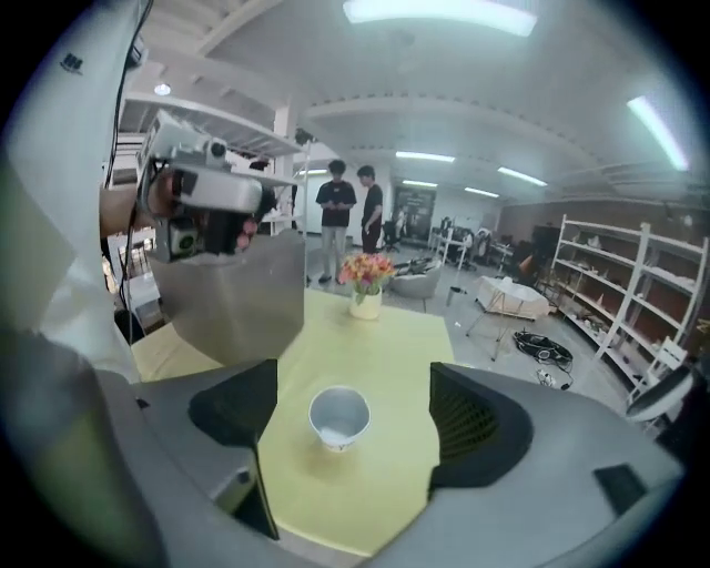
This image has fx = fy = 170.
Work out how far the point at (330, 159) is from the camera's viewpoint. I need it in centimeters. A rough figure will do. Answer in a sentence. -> The depth is 442 centimetres.
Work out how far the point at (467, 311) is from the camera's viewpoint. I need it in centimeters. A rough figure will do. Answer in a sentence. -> The depth is 220 centimetres.
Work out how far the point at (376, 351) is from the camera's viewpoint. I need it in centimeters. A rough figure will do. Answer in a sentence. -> The depth is 39 centimetres.
